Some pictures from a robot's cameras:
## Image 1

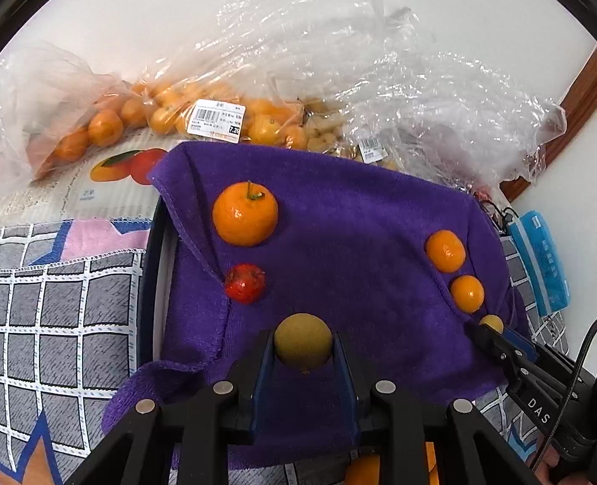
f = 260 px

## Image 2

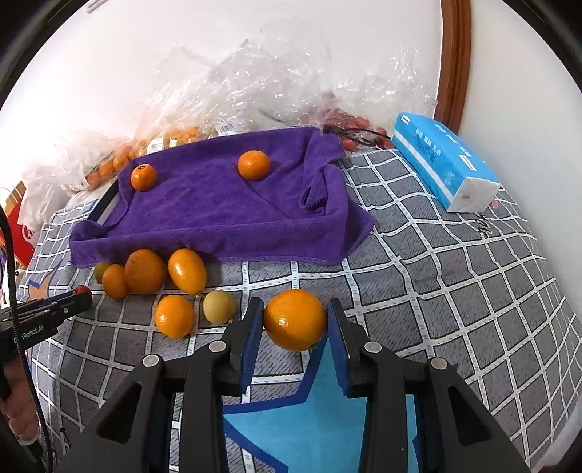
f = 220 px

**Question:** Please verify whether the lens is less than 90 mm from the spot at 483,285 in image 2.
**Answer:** no

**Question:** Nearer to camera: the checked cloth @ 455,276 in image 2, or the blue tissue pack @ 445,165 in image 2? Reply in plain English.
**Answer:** Weighing the checked cloth @ 455,276 in image 2 against the blue tissue pack @ 445,165 in image 2 for camera distance, the nearer is the checked cloth.

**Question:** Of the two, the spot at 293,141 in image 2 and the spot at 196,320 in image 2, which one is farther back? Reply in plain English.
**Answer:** As for the spot at 293,141 in image 2 and the spot at 196,320 in image 2, the farther away is the spot at 293,141 in image 2.

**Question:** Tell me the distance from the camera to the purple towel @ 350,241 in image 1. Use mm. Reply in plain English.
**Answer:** As far as I can tell, the purple towel @ 350,241 in image 1 is 208 mm from the camera.

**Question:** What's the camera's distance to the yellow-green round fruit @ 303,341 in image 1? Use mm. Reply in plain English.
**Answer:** The yellow-green round fruit @ 303,341 in image 1 sits 105 mm from the camera.

